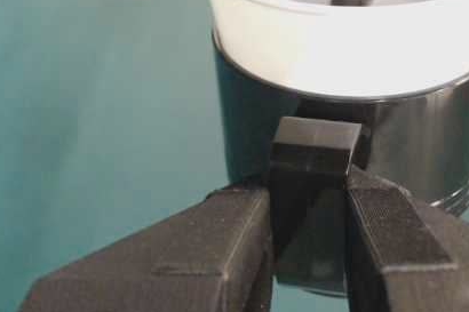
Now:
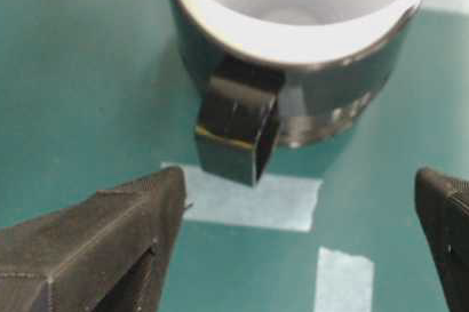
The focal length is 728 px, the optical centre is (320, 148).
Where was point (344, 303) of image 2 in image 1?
out of view
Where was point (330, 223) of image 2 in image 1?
out of view
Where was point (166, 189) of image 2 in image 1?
on the gripper
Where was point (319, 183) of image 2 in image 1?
out of view
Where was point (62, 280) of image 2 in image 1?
on the gripper
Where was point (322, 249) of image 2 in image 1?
out of view
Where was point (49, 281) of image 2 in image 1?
on the gripper
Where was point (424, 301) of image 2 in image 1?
out of view
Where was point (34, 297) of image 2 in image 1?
on the gripper
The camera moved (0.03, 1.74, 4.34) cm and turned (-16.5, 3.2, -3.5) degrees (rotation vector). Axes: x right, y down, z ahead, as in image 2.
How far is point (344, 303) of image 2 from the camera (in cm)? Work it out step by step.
In image 1: out of view, so can't triangulate
Estimated depth ≈ 22.6 cm
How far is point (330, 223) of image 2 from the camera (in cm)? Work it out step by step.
In image 1: out of view, so can't triangulate
Estimated depth ≈ 23.4 cm
